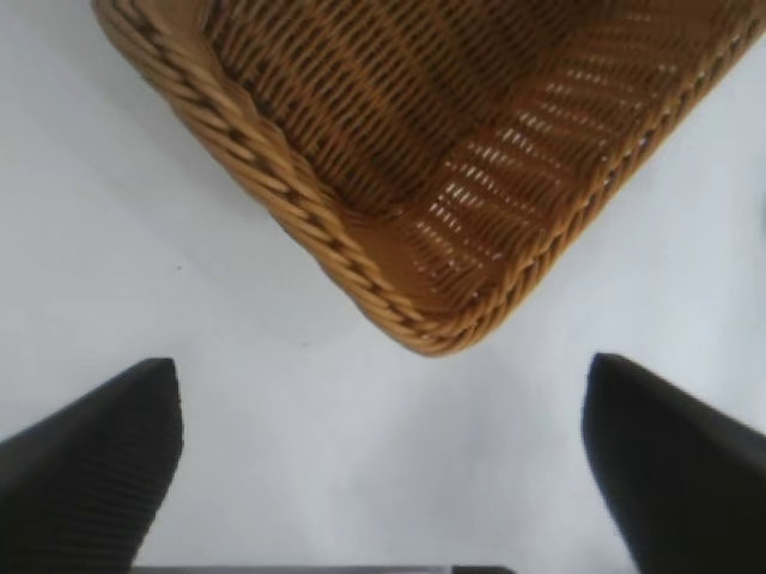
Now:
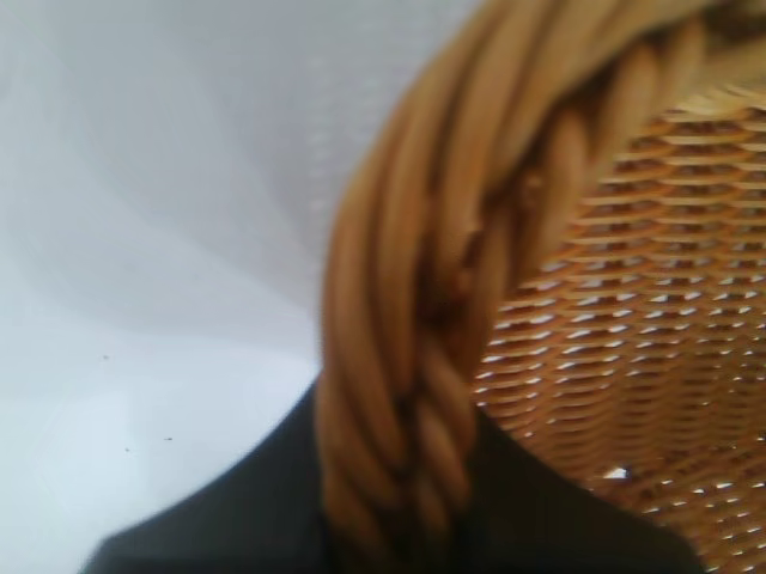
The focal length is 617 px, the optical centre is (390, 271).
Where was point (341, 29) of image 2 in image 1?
out of view
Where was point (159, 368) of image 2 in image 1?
[162, 194]
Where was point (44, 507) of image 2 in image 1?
[86, 331]
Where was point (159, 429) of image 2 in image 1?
[169, 252]
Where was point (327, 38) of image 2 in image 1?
out of view
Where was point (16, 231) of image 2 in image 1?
[48, 78]
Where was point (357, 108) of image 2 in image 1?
out of view
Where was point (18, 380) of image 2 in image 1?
[57, 206]
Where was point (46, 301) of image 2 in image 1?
[73, 136]
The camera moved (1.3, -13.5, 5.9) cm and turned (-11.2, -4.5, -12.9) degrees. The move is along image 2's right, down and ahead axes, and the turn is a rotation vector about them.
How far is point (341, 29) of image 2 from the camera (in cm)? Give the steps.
Same point in image 1: out of view, so can't triangulate
Depth: about 17.1 cm
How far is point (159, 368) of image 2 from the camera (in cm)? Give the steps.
Same point in image 1: (162, 194)
Lens distortion: small
Corrected for the turn = (162, 194) rotated by (11.2, 4.5, 12.9) degrees = (242, 25)
Shift in y = 25 - 368 = -343 px
Pixels from centre = 25 - 271 = -246 px
Depth = (focal length * move down - pixels from centre * move ahead) / shift = (617 * (-13.5) - (-246) * 5.9) / (-343) = (-8329.5 - (-1451.4)) / (-343) = -6878.1 / (-343) = 20.1 cm
